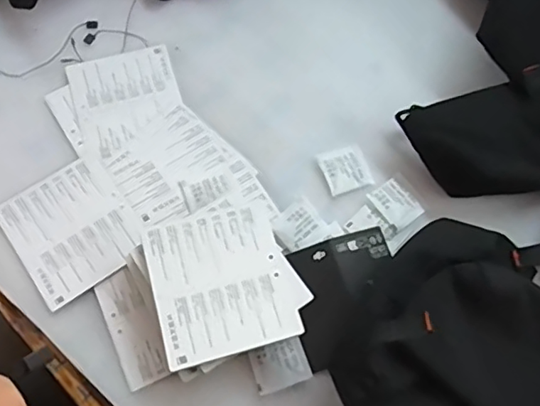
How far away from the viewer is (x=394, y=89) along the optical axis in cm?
51.2

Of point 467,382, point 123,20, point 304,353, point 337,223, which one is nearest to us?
point 467,382

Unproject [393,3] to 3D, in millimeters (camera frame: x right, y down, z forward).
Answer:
(124, -201, 552)

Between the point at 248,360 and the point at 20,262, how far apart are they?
0.19 meters

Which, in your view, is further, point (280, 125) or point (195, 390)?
point (280, 125)

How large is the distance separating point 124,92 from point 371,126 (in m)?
0.22

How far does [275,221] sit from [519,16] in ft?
0.88

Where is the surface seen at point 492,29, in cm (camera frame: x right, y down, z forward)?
(19.2, -14.9, 47.3)

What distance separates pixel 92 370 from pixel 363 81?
1.115ft

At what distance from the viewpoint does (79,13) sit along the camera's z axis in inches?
20.18

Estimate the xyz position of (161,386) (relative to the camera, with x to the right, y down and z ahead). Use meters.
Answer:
(-0.077, 0.131, 0.394)

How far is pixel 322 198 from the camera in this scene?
0.46 metres

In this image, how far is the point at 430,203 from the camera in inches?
18.62

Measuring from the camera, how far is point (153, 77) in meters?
0.50

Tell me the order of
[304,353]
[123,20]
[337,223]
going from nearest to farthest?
[304,353] < [337,223] < [123,20]

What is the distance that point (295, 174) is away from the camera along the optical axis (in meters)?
0.47

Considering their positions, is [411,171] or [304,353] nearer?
[304,353]

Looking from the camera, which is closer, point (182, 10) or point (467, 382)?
point (467, 382)

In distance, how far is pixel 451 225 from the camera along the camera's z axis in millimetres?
430

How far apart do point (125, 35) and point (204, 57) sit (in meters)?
0.08

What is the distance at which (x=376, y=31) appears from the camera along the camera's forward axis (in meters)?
0.54

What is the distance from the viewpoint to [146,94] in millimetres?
489

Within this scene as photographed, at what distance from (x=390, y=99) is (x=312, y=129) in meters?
0.08
